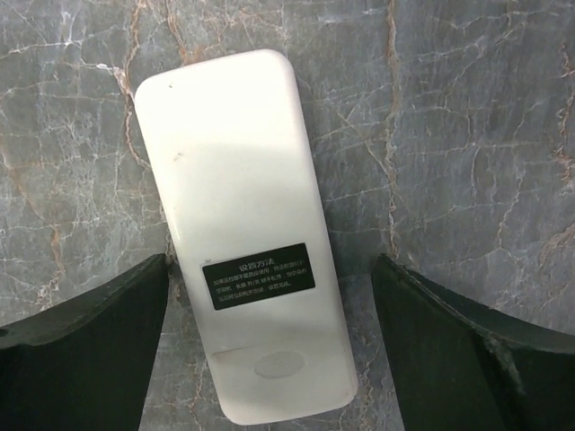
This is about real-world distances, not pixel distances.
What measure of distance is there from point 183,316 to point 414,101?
122mm

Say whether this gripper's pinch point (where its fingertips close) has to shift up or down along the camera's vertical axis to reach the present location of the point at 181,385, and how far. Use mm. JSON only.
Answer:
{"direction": "down", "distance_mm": 55}

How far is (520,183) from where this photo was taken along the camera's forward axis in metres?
0.150

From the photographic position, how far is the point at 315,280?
136 mm

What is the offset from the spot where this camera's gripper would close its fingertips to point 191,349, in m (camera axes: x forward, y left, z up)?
(0.011, 0.033, -0.039)

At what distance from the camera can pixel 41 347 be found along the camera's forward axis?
0.212 feet

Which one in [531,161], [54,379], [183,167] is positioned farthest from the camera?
[531,161]

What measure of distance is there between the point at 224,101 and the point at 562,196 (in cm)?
13.2

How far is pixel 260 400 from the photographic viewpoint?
0.146 meters

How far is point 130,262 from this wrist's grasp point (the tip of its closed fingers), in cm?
5.6

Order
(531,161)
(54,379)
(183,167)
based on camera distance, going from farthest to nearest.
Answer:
(531,161)
(183,167)
(54,379)

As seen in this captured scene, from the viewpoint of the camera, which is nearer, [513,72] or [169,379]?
[513,72]

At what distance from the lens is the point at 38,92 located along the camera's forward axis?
139mm

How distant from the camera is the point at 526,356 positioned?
0.193 feet

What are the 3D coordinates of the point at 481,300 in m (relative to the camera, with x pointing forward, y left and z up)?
(0.159, -0.078, -0.034)

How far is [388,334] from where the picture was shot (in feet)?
0.415

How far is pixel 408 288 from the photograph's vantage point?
0.356ft

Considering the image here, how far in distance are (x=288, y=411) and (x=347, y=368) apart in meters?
0.028

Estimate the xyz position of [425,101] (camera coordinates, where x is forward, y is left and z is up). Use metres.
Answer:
(0.143, -0.050, 0.042)

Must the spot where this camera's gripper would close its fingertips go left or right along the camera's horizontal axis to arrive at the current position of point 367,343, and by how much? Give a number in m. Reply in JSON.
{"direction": "right", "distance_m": 0.040}

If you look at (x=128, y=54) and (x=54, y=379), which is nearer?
(x=54, y=379)

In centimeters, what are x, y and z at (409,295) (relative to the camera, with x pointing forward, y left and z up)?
(10.7, -3.3, -2.2)

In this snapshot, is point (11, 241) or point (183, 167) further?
point (11, 241)

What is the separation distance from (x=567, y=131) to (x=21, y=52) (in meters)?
0.203

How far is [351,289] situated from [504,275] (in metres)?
0.061

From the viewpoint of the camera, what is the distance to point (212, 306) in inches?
5.37

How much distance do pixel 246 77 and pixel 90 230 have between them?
85 millimetres
